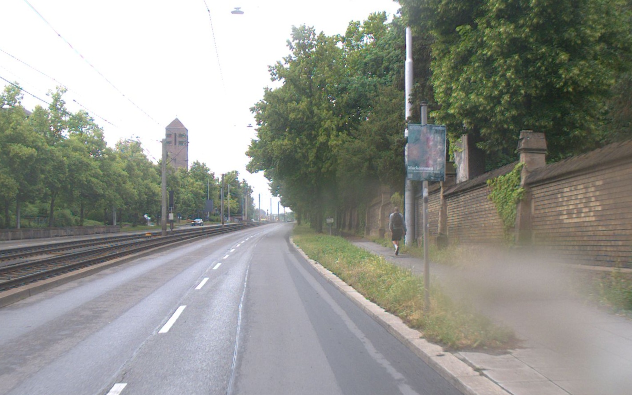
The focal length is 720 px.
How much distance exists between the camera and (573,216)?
13297mm

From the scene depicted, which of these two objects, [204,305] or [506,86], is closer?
[204,305]

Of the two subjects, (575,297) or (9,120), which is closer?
(575,297)

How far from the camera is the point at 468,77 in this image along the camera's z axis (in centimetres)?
2029

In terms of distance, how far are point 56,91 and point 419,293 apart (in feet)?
203

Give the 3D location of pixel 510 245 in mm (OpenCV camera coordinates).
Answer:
(4582, 1080, 17205)

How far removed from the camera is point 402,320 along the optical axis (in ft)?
34.7

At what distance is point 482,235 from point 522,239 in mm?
4352

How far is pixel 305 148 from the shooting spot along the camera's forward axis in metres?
56.2

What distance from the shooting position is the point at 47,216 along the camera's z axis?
78033 millimetres

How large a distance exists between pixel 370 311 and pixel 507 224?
6.67m

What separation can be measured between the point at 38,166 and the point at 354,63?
2680cm

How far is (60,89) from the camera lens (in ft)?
220

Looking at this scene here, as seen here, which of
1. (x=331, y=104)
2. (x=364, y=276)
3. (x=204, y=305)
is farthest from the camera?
(x=331, y=104)

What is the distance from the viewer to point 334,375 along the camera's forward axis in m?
7.27

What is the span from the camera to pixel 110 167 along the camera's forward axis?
3084 inches

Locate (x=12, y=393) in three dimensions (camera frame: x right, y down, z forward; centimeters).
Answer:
(-279, 171, 644)

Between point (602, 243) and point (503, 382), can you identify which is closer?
point (503, 382)

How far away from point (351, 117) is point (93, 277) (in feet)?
131

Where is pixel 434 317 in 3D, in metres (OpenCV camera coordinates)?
(1.62, 1.57, 9.94)

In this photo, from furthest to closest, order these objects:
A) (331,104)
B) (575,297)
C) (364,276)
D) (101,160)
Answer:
(101,160), (331,104), (364,276), (575,297)

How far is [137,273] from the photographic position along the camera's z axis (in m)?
20.4

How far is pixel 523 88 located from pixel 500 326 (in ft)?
36.6
